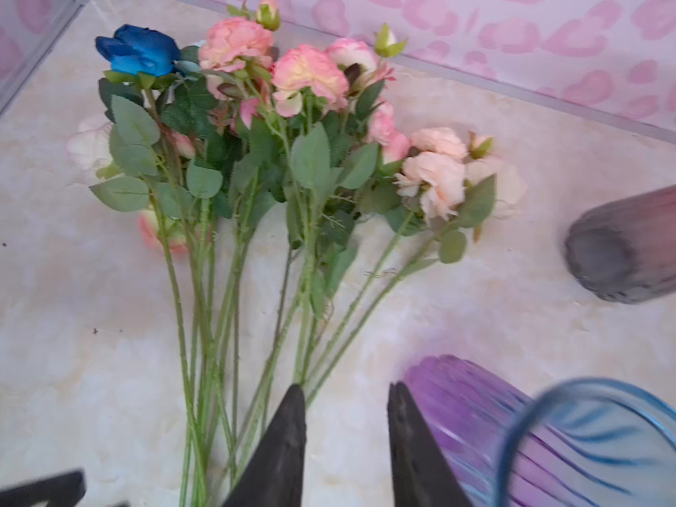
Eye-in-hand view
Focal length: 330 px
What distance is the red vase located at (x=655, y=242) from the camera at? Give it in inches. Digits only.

11.5

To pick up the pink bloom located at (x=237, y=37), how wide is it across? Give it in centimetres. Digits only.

5.8

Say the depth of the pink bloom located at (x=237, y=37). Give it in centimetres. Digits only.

30.0

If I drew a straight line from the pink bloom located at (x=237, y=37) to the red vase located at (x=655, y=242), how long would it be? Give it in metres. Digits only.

0.416

